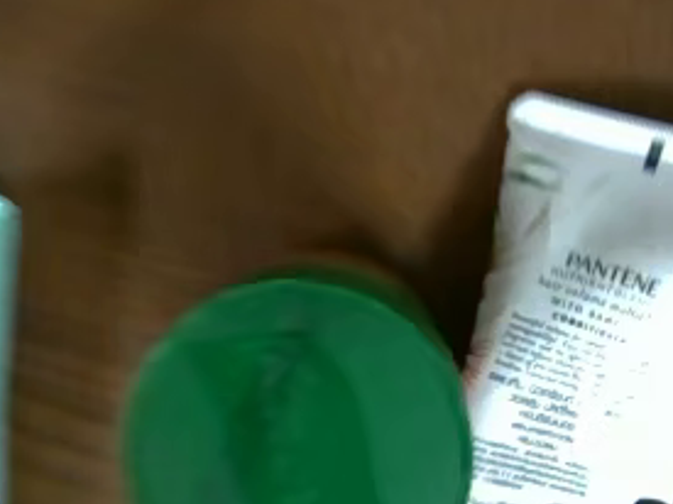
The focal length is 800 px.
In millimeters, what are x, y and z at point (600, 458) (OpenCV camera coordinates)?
(65, 51, 200)

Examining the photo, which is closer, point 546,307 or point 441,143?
point 546,307

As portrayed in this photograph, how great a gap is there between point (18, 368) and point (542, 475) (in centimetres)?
15.2

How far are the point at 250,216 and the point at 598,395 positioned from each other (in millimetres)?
104

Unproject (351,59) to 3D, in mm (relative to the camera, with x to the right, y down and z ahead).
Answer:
(4, -54, 225)

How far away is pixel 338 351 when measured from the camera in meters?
0.14

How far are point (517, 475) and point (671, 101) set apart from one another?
109 mm

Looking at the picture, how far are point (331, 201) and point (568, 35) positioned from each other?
80 millimetres

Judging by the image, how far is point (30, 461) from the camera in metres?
0.24

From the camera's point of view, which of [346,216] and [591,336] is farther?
[346,216]

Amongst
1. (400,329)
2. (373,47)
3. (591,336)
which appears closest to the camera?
(400,329)

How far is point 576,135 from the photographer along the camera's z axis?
209mm

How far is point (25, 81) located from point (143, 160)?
0.04 metres

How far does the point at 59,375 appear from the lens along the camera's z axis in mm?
234

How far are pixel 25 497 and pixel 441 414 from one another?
0.15 metres

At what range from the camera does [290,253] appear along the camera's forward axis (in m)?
0.23

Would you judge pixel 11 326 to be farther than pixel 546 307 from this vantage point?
Yes

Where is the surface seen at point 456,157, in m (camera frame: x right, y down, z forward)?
(0.033, -0.026, 0.225)

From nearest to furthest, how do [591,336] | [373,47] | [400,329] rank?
[400,329]
[591,336]
[373,47]

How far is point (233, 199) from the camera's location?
8.98 inches

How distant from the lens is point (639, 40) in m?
0.22

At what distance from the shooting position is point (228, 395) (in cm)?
14.6

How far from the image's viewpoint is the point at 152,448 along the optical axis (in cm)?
14.7
